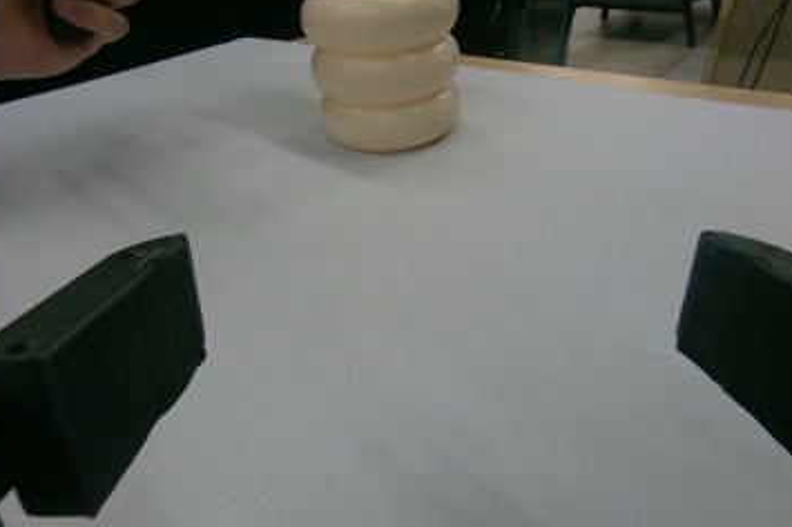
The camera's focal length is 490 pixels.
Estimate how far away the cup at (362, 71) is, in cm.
32.3
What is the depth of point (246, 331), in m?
0.204
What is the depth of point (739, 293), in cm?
7.8
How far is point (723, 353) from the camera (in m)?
0.081
